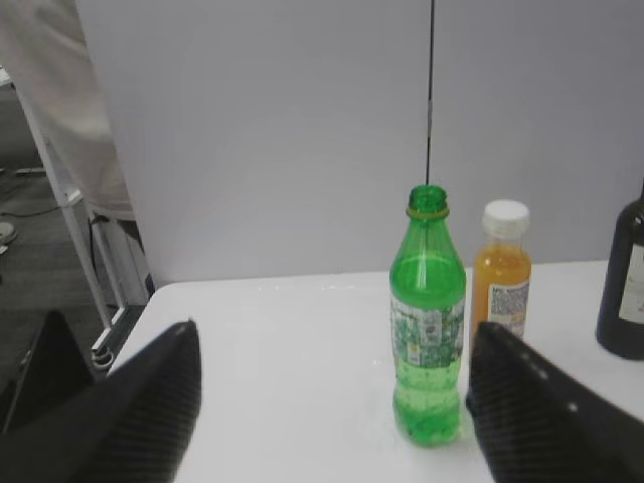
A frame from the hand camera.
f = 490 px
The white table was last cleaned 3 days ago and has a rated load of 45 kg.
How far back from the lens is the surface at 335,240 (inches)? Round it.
27 inches.

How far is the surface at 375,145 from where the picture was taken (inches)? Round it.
24 inches.

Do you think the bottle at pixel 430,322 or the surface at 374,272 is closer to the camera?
The bottle at pixel 430,322.

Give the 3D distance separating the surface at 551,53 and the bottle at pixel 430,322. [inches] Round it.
14 inches.

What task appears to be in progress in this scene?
Apparently reaching for a bottle

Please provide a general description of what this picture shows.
The picture shows a green bottle, a smaller bottle with orange contents and a white cap, and a dark bottle standing on a white table before a pale grey partition, with dark blurred shapes in the foreground.

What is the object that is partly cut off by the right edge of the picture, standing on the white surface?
A dark bottle with a pale label

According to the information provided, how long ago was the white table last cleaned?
3 days ago

